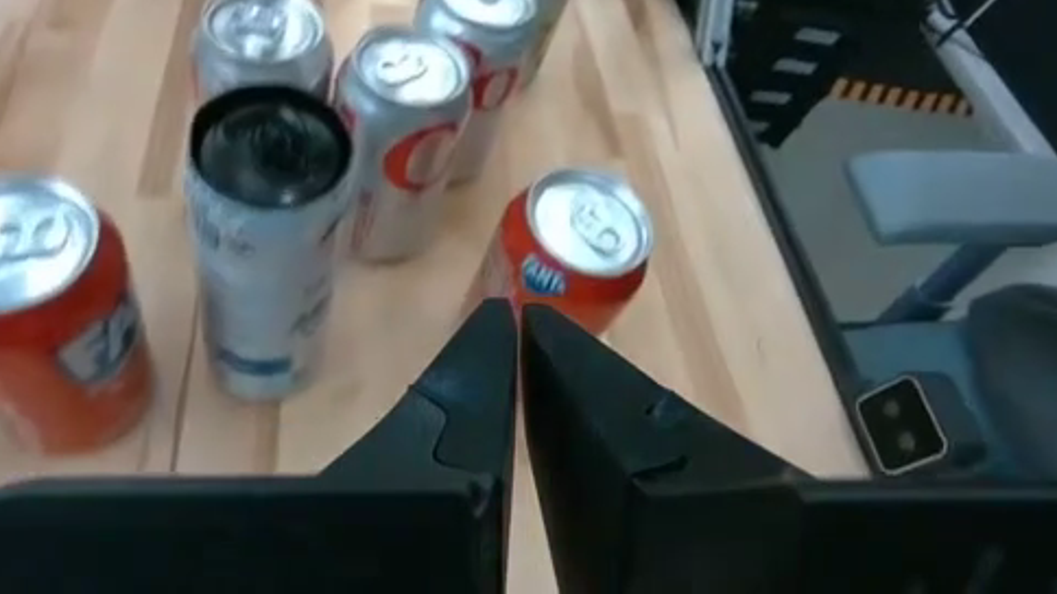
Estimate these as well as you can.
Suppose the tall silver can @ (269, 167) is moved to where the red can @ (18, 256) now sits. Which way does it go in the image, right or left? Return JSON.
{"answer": "left"}
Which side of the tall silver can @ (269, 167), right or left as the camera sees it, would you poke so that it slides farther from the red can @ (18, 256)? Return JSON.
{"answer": "left"}
